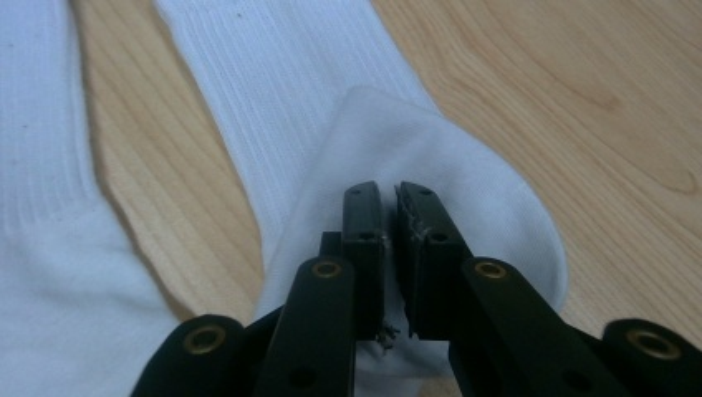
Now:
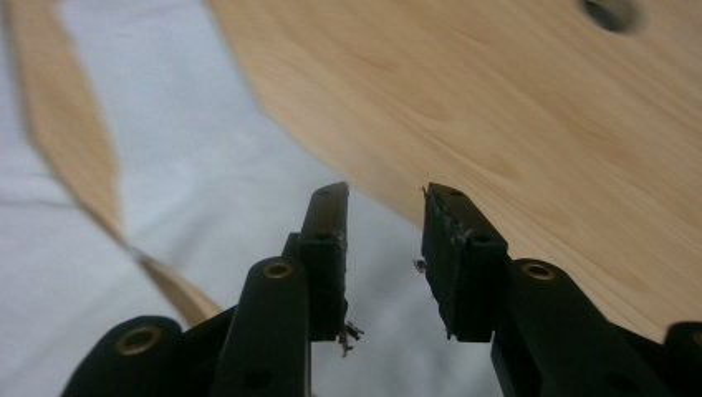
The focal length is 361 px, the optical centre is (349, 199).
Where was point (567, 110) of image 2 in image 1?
out of view
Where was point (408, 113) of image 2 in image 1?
[644, 182]
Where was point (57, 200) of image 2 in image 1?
[141, 291]
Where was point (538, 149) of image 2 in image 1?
out of view
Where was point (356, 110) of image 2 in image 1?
[571, 172]
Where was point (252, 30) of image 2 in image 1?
[421, 33]
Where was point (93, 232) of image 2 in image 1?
hidden
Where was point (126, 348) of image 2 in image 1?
on the gripper
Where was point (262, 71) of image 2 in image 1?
[436, 100]
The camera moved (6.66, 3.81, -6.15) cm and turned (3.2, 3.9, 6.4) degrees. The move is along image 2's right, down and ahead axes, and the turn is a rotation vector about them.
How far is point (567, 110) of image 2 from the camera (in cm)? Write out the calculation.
Same point in image 1: out of view, so can't triangulate
Depth by eye: about 22.0 cm
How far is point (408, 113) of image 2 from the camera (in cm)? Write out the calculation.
Same point in image 1: (644, 182)
Lens distortion: small
With the camera's turn undone = (644, 182) rotated by (-3.2, -3.9, -6.4) degrees = (602, 173)
Shift in x = 602 - 408 = 194 px
Pixels from centre = 602 - 349 = 253 px
Depth = (focal length * move right - pixels from centre * move ahead) / shift = (361 * 6.66 - 253 * (-6.15)) / 194 = (2404.26 - (-1555.95)) / 194 = 3960.21 / 194 = 20.4 cm
